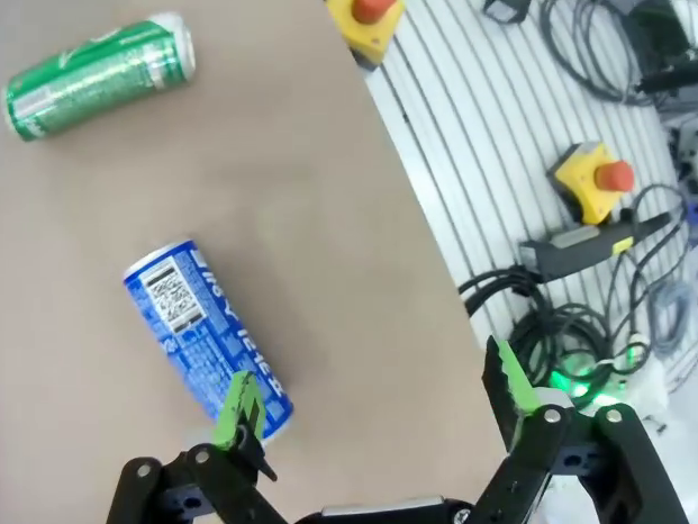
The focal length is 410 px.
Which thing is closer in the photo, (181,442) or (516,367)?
(516,367)

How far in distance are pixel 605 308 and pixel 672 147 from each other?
312mm

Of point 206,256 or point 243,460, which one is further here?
point 206,256

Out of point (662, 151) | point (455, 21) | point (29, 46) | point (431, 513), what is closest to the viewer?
point (431, 513)

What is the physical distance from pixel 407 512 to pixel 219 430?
0.062 metres

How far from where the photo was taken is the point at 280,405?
0.800 feet

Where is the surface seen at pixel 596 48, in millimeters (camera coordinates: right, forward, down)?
(362, 462, -313)

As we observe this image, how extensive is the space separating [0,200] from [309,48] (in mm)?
265

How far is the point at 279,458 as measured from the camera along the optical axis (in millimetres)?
288

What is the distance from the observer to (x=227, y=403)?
12.2cm

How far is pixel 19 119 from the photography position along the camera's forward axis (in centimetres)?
19.2

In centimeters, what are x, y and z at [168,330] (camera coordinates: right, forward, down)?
(-10.4, 21.7, 3.9)

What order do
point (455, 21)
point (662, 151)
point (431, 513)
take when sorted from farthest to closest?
point (662, 151)
point (455, 21)
point (431, 513)

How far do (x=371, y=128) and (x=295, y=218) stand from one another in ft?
0.278

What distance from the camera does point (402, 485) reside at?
0.311 m

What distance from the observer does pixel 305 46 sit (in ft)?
0.878

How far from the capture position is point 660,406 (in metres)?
0.397

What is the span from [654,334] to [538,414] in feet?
1.996

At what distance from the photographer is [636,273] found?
47.6cm

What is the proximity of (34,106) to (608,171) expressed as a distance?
1.752ft

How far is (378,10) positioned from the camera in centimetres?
31.7

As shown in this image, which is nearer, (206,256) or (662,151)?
(206,256)

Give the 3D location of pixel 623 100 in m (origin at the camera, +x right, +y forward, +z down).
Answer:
(0.406, 0.475, -0.240)
